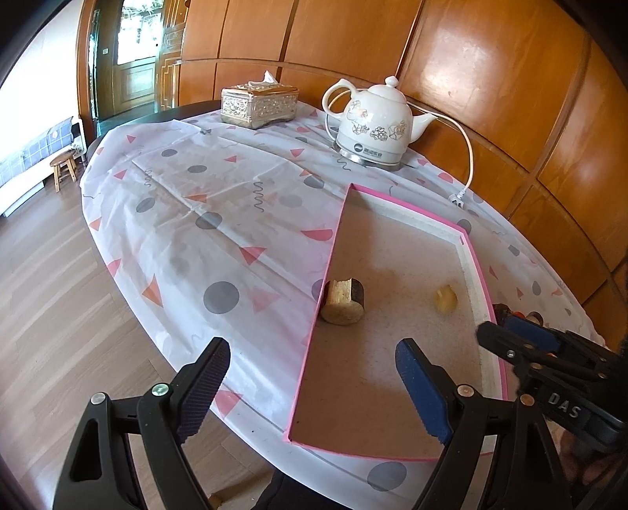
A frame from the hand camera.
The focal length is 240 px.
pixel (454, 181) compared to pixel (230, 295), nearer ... pixel (230, 295)
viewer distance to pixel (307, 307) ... 201 millimeters
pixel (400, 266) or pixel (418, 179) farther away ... pixel (418, 179)
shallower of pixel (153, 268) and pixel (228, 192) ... pixel (153, 268)
